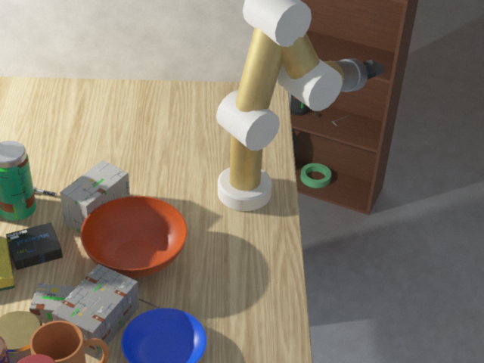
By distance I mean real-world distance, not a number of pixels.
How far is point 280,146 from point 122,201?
0.390 metres

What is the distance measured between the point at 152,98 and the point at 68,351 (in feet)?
2.398

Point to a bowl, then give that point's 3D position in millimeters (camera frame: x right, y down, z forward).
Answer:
(134, 235), at (-196, 98, 1569)

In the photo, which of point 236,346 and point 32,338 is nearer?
point 32,338

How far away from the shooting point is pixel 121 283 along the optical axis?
140.2 centimetres

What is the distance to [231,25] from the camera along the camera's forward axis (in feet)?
6.118

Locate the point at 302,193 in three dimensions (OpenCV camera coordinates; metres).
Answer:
(0.211, 0.044, 3.016)

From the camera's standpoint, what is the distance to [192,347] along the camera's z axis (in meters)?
1.380

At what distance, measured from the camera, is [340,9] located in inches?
106.11

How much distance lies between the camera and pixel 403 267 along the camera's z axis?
2766 mm

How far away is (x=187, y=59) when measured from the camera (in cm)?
192.0

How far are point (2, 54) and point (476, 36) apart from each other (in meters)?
2.537

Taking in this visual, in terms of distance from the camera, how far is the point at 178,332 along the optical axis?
140.4 centimetres

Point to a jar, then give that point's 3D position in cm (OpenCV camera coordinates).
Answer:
(15, 182), at (-40.2, 0.2, 153.1)

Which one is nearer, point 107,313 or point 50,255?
point 107,313

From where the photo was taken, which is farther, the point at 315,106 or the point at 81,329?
the point at 315,106

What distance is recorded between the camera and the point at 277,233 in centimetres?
159.5

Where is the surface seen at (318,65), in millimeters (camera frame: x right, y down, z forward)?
(133, -201, 1492)

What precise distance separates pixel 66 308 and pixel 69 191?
0.852 feet
